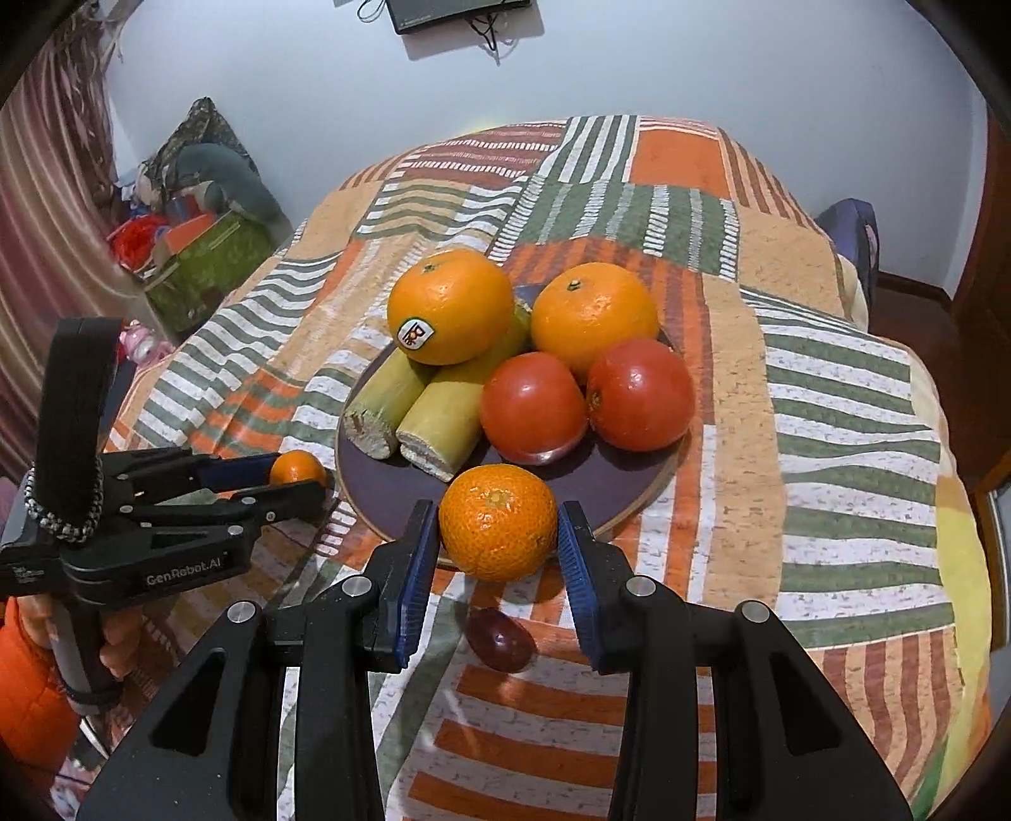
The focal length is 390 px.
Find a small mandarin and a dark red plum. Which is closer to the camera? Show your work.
Small mandarin: pixel (498, 530), depth ≈ 10.3 cm
Dark red plum: pixel (498, 638), depth ≈ 12.3 cm
Depths: 10.3 < 12.3
Closer to the camera: small mandarin
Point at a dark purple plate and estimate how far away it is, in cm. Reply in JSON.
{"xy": [632, 498], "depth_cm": 14.7}
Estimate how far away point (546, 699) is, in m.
0.114
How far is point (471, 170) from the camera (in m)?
0.409
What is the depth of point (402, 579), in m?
0.081
